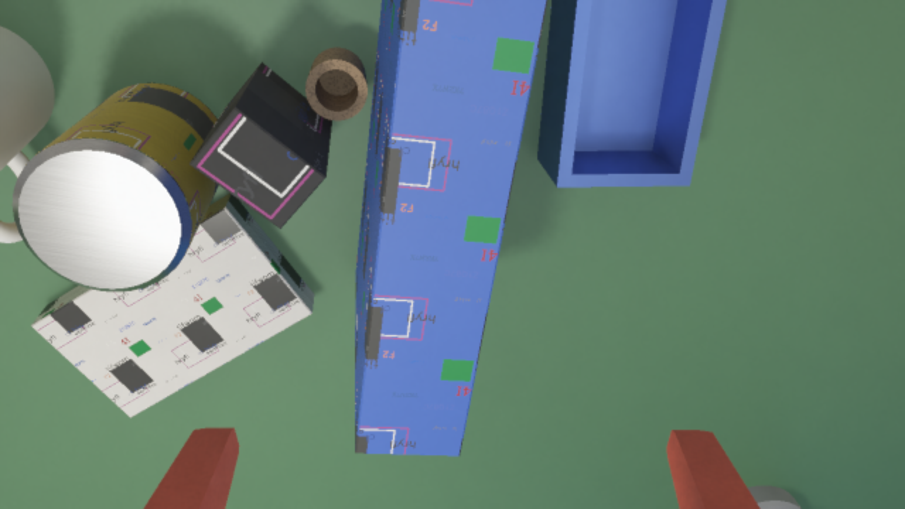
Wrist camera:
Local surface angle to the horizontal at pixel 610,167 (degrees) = 89 deg
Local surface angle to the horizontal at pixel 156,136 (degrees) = 90 deg
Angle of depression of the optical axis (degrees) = 62 deg
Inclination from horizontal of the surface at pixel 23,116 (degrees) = 87 deg
